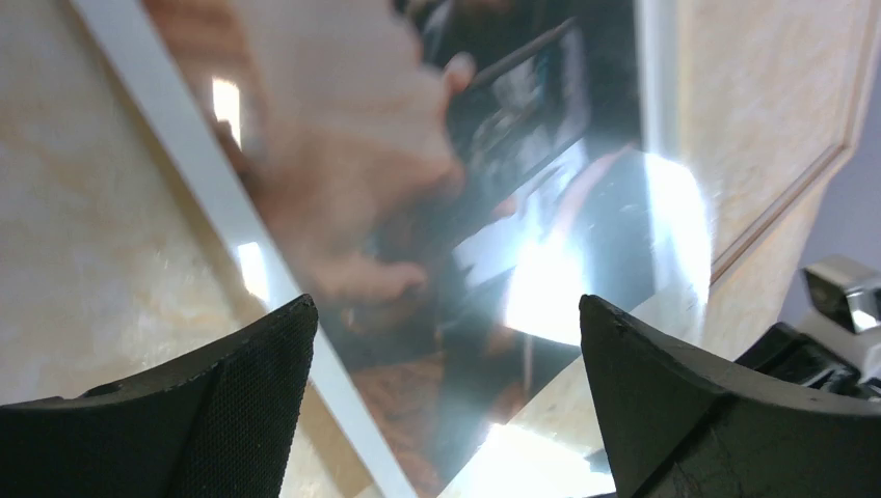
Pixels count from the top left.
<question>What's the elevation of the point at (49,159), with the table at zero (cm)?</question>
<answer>0.0</answer>
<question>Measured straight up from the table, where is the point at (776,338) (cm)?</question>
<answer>10.8</answer>
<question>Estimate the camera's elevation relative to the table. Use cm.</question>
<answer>19.0</answer>
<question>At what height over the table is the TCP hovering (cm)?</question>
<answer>8.3</answer>
